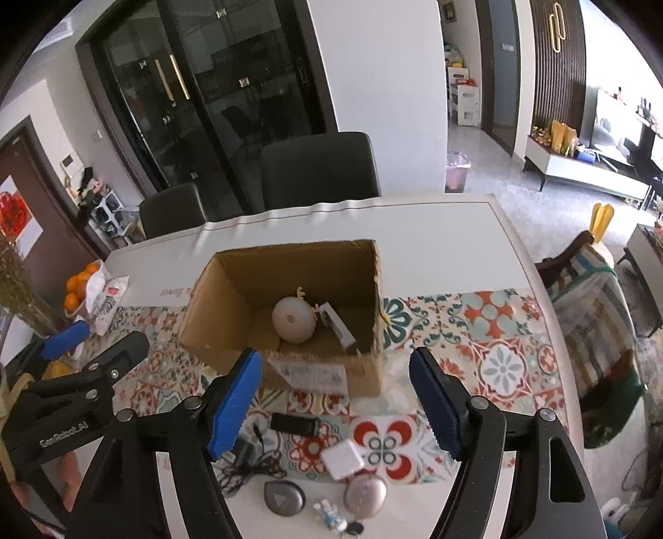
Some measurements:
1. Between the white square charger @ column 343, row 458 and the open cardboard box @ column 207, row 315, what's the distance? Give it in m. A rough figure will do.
0.26 meters or so.
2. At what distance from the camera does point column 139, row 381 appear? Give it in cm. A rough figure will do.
About 40 centimeters from the camera.
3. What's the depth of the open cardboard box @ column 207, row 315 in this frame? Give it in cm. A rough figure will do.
I'd estimate 32 centimeters.
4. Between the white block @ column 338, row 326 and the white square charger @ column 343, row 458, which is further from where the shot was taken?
The white block is more distant.
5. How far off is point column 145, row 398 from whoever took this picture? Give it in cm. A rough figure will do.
Around 38 centimeters.
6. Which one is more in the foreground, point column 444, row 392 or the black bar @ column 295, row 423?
Point column 444, row 392 is nearer.
